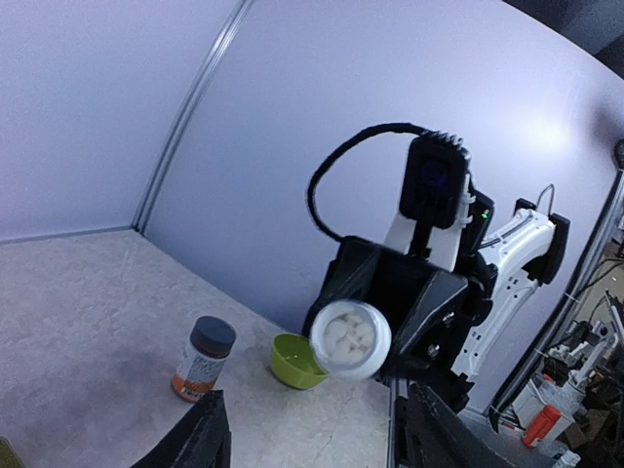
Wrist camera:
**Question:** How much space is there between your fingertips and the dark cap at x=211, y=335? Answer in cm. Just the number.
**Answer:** 30

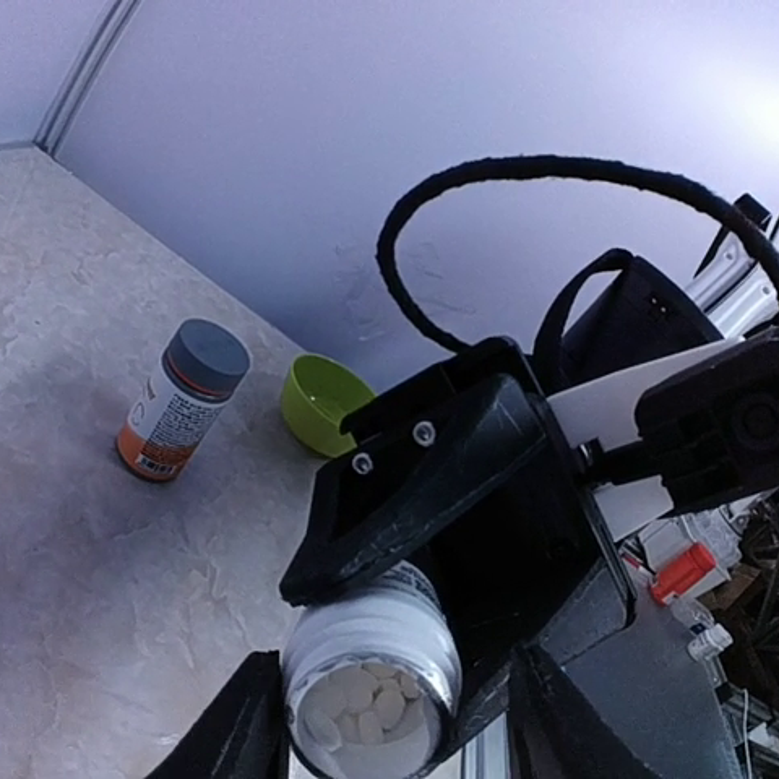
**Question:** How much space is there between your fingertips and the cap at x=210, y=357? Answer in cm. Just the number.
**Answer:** 27

